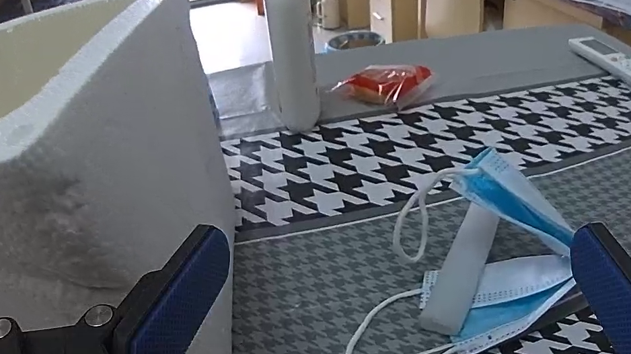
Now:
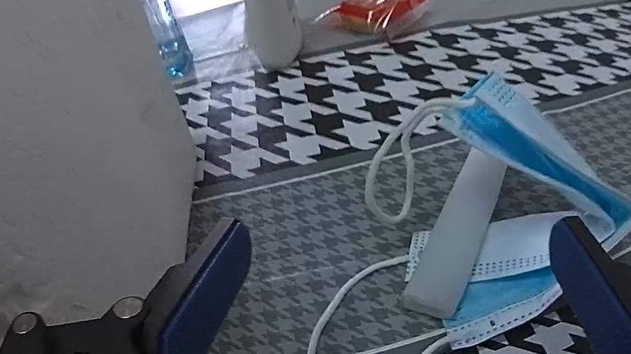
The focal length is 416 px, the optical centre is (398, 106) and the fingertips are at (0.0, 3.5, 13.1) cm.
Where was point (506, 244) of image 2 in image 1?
[498, 279]
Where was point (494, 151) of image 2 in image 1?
[491, 207]
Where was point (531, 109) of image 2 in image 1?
[519, 175]
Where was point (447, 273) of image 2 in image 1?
[453, 301]
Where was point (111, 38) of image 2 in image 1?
[190, 106]
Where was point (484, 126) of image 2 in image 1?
[482, 189]
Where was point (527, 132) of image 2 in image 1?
[517, 194]
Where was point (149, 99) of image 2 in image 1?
[209, 156]
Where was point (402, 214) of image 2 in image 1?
[418, 257]
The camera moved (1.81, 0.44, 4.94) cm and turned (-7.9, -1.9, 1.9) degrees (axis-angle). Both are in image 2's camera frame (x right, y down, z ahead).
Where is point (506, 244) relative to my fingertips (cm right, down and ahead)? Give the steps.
Match in image 1: (498, 279)
Lens distortion: too large to triangulate
Estimated depth: about 16.5 cm
Right of the camera: about 4.6 cm
Down from the camera: about 5.9 cm
Offset = (right, down, depth) - fingertips = (4.6, 5.9, 16.5) - (0.0, 3.5, 13.1) = (4.6, 2.4, 3.4) cm
Would closing now pinch that exact spot? no
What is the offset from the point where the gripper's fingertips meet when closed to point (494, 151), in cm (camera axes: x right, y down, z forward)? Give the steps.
Match in image 1: (491, 207)
Lens distortion: too large to triangulate
Estimated depth: about 14.5 cm
Right of the camera = (x - centre x) * depth / focal length = (494 - 398) * 14.5 / 416 = 3.3 cm
Down from the camera = (y - centre y) * depth / focal length = (151 - 106) * 14.5 / 416 = 1.6 cm
Offset = (right, down, depth) - fingertips = (3.3, 1.6, 14.5) - (0.0, 3.5, 13.1) = (3.3, -1.9, 1.4) cm
Would closing now pinch that exact spot? no
